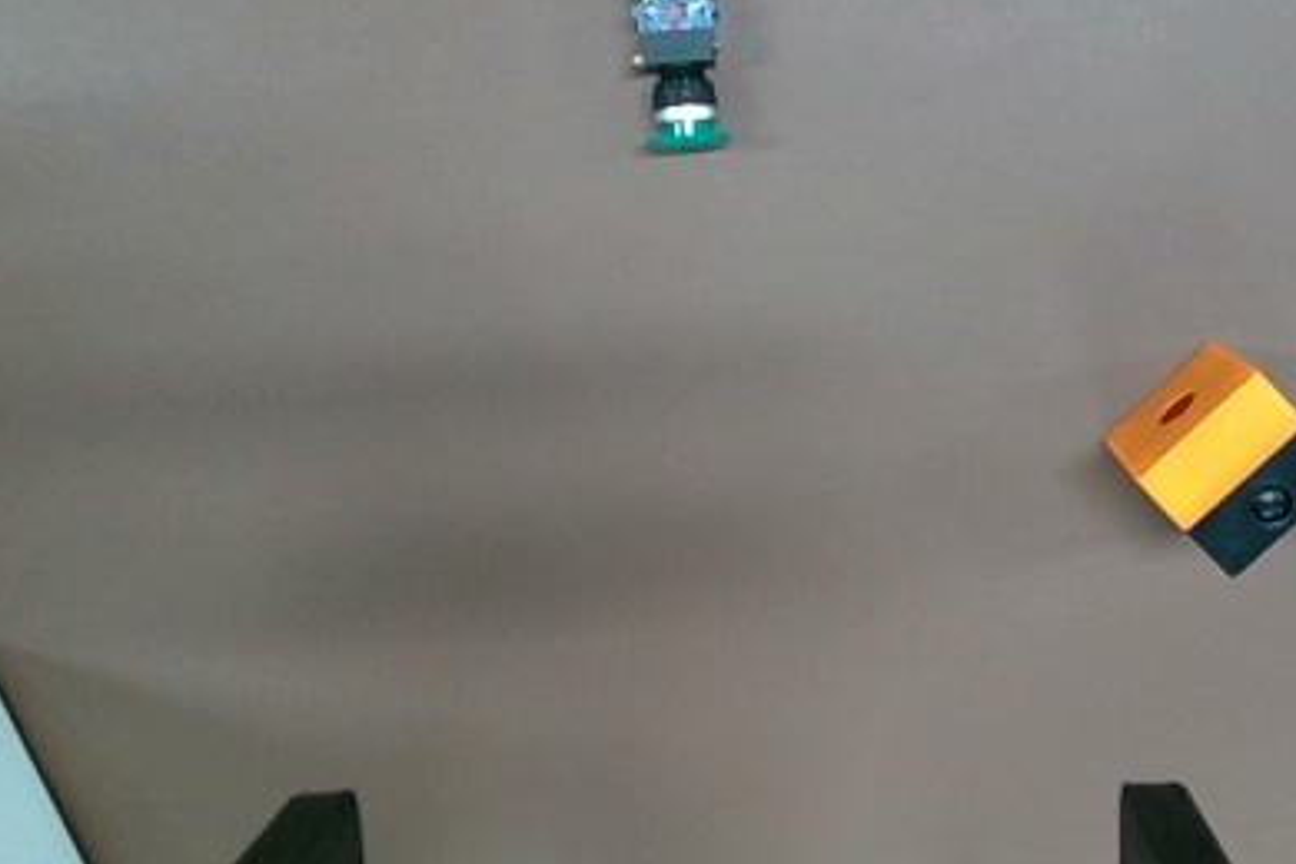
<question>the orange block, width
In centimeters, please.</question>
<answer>That'd be about 7 cm.</answer>
